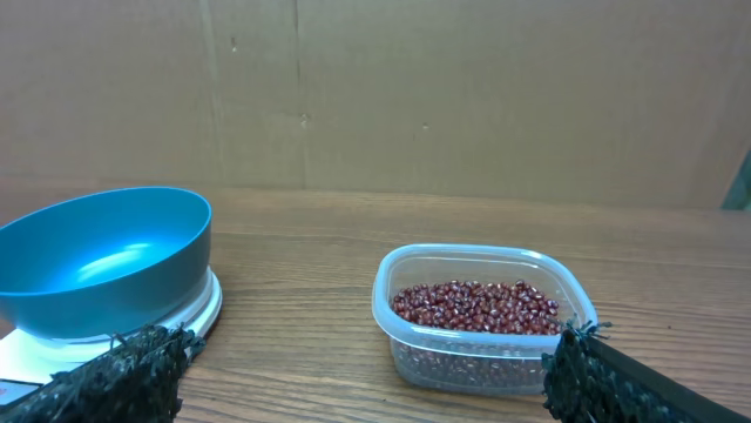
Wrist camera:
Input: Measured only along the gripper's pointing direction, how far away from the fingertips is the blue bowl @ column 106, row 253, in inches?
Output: 9.8 inches
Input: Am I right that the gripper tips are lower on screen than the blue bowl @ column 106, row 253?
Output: yes
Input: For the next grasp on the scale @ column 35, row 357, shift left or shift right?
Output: left
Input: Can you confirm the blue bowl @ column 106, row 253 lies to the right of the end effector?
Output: no
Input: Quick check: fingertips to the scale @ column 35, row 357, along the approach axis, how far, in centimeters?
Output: 14.5 centimeters
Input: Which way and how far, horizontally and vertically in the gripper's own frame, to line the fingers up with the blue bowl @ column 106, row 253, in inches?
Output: 10.4 inches left, 4.9 inches down
